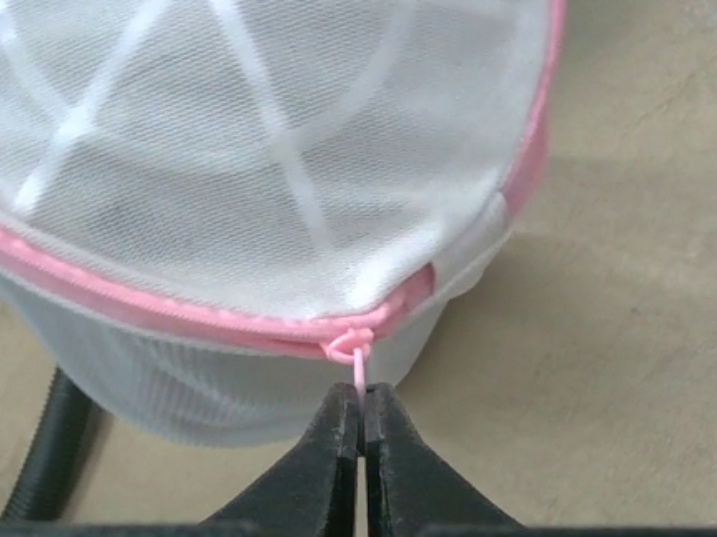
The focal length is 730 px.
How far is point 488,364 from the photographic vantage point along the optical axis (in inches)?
11.22

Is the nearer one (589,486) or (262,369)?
(262,369)

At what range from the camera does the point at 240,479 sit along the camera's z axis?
32.9 cm

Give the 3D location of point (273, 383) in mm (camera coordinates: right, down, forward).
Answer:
(-23, 31, 192)

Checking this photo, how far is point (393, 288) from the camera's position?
16.0cm

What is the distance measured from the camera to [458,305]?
0.305 meters

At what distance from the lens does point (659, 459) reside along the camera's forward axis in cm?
23.6

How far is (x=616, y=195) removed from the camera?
0.287 meters

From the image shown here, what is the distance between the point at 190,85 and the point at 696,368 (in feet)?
0.619

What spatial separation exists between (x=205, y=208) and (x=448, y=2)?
6.9 cm

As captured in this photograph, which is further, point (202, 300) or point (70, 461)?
point (70, 461)

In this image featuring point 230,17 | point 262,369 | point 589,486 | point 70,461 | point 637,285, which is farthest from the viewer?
point 70,461

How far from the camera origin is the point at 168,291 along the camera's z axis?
0.154m

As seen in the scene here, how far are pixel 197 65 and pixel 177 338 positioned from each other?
0.186 feet

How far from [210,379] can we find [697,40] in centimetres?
24.0

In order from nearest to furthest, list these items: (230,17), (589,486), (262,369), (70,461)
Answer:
(230,17)
(262,369)
(589,486)
(70,461)

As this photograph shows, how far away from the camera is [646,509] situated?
23.2 centimetres

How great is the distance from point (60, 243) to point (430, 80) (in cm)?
8.6

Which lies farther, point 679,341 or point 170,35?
point 679,341

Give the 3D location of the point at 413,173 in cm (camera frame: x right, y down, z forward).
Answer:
(1.2, -2.1, 16.3)

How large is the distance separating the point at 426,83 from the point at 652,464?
0.507 feet

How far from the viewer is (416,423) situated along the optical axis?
29.1 centimetres

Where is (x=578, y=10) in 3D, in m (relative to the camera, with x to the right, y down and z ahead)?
(0.100, -0.117, 0.337)
